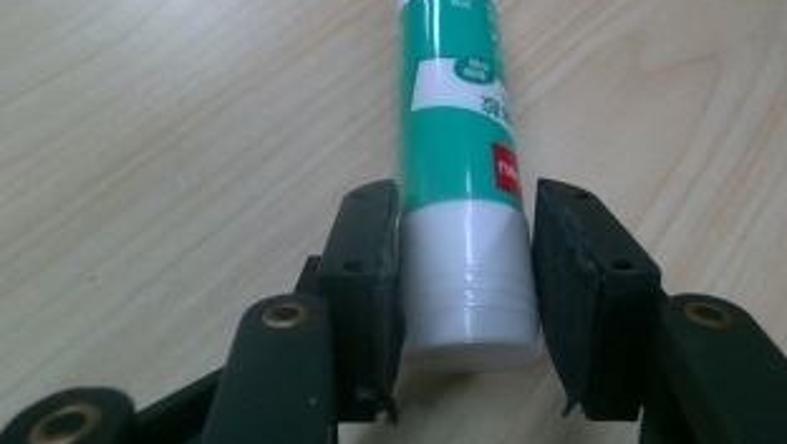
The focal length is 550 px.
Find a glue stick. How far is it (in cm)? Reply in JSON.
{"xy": [467, 286], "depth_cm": 8.4}
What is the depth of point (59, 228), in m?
0.126
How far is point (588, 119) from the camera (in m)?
0.143
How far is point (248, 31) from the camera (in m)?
0.155
